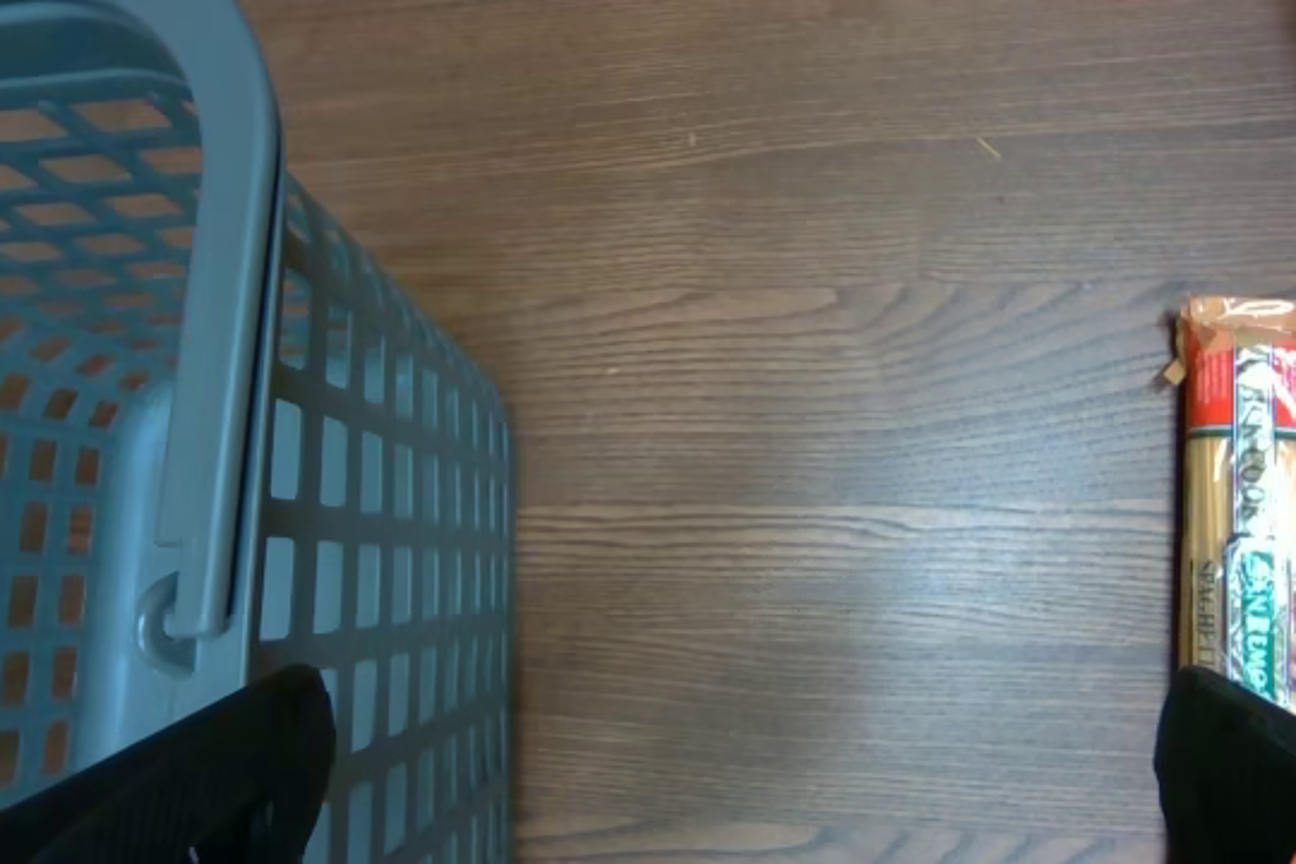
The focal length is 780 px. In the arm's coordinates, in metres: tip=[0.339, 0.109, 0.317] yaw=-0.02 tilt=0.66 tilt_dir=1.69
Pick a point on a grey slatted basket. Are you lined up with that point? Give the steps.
Grey slatted basket: pixel (236, 471)
Going straight down, the gripper lands at: (797, 622)
Error right in the picture ≈ -0.106 m
Error up in the picture ≈ 0.037 m
Picture right, in the arm's axes = (cos(yaw), sin(yaw)) = (cos(-0.02), sin(-0.02)) = (1.000, -0.020)
Picture up, in the arm's axes = (-sin(yaw), cos(yaw)) = (0.020, 1.000)
Move = error right × picture right + error up × picture up = -0.106 × (1.000, -0.020) + 0.037 × (0.020, 1.000) = (-0.105, 0.039) m
New position = tip + move = (0.339, 0.109) + (-0.105, 0.039) = (0.234, 0.148) m
Length of the move = √((-0.105)² + 0.039²) = 0.112 m
Lined up (within 0.02 m)? 0.112 ≥ 0.02, so no
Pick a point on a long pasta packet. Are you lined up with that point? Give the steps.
Long pasta packet: pixel (1282, 586)
Going straight down, the gripper lands at: (797, 622)
Error right in the picture ≈ 0.226 m
Error up in the picture ≈ 0.020 m
Picture right, in the arm's axes = (cos(yaw), sin(yaw)) = (cos(-0.02), sin(-0.02)) = (1.000, -0.020)
Picture up, in the arm's axes = (-sin(yaw), cos(yaw)) = (0.020, 1.000)
Move = error right × picture right + error up × picture up = 0.226 × (1.000, -0.020) + 0.020 × (0.020, 1.000) = (0.226, 0.015) m
New position = tip + move = (0.339, 0.109) + (0.226, 0.015) = (0.565, 0.124) m
Length of the move = √(0.226² + 0.015²) = 0.226 m
Lined up (within 0.02 m)? 0.226 ≥ 0.02, so no
